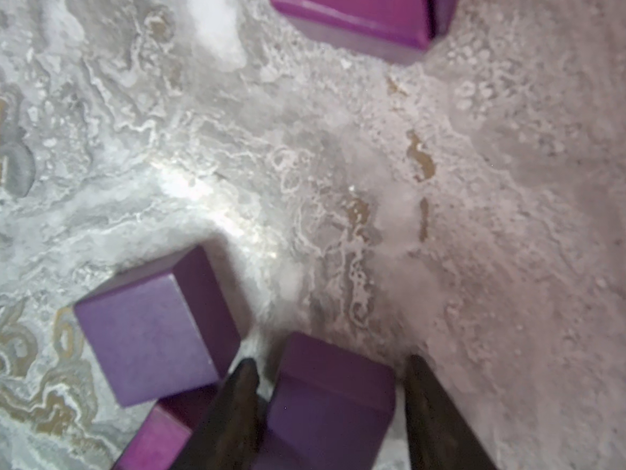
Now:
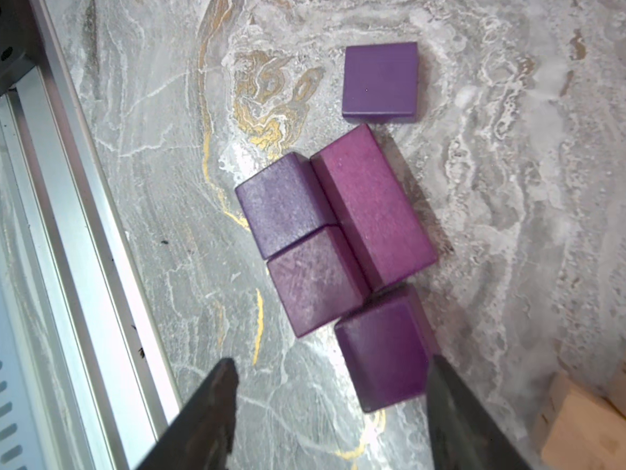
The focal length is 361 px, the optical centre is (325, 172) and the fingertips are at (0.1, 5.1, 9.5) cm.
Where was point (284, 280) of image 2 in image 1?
out of view
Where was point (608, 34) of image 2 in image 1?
[458, 125]
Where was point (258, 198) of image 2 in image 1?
out of view
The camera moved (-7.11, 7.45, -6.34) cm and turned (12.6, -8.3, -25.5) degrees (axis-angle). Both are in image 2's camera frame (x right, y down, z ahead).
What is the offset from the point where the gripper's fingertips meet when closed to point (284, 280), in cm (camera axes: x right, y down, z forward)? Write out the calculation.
In image 1: out of view, so can't triangulate
Estimated depth ~ 13.9 cm
Right of the camera ~ -1.6 cm
Down from the camera ~ 3.9 cm
Offset = (right, down, depth) - fingertips = (-1.6, 3.9, 13.9) - (0.1, 5.1, 9.5) = (-1.7, -1.2, 4.4) cm
Between the fingers? no
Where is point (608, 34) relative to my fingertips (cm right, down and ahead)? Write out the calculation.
In image 1: (458, 125)
Lens distortion: small
Without the rotation = (458, 125) rotated by (-12.6, 8.3, 25.5) degrees = (512, 281)
Disparity in y = 281 - 34 = 247 px
Pixels from centre = 281 - 172 = 109 px
Depth = (focal length * move down - pixels from centre * move ahead) / disparity = (361 * 7.45 - 109 * (-6.34)) / 247 = (2689.45 - (-691.06)) / 247 = 3380.51 / 247 = 13.7 cm
Right of the camera ~ 10.8 cm
Down from the camera ~ -4.9 cm
Offset = (right, down, depth) - fingertips = (10.8, -4.9, 13.7) - (0.1, 5.1, 9.5) = (10.7, -10.0, 4.2) cm
Between the fingers? no
